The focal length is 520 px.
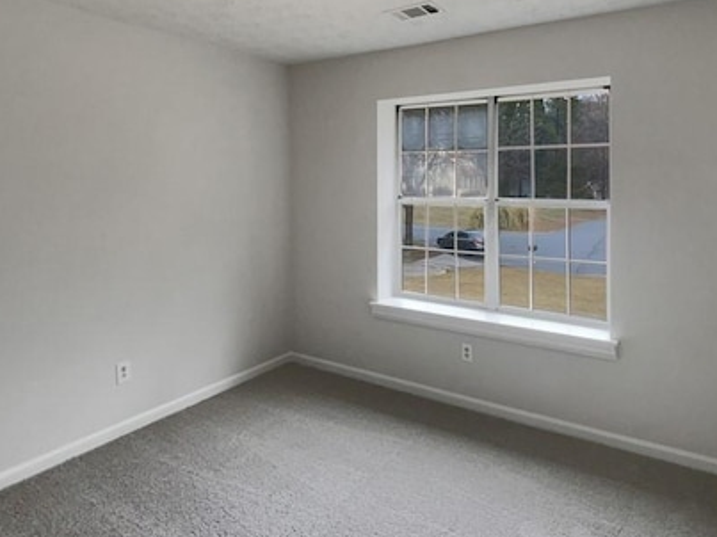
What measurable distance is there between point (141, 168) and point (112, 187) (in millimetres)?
218

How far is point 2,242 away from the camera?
2646 mm

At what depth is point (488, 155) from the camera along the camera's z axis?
3468 millimetres

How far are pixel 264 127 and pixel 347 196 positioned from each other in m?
0.82

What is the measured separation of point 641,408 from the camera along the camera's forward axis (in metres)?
2.80

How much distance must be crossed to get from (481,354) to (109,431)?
228 cm

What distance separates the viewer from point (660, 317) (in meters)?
2.70

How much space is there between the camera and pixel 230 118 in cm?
372

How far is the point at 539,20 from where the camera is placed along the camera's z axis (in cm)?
289

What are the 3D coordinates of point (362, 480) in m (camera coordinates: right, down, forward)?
(0.03, 1.07, 2.69)

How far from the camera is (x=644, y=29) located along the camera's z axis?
2.62 metres

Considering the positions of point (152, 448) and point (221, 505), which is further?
point (152, 448)

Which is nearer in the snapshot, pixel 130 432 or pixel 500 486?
pixel 500 486

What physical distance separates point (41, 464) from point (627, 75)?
3703 mm

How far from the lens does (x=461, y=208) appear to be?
3.66 meters

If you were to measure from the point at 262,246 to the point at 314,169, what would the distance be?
72cm

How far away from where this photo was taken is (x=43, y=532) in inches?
93.2

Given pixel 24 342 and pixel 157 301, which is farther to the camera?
pixel 157 301

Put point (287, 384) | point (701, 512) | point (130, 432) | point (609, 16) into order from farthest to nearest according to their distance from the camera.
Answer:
1. point (287, 384)
2. point (130, 432)
3. point (609, 16)
4. point (701, 512)

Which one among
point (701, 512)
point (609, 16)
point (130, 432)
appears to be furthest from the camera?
point (130, 432)

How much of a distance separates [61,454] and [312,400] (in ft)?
4.77

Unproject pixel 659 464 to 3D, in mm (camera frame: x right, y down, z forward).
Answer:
(1596, 1038, 2708)

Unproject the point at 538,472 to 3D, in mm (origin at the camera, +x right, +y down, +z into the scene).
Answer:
(937, 1052, 2693)
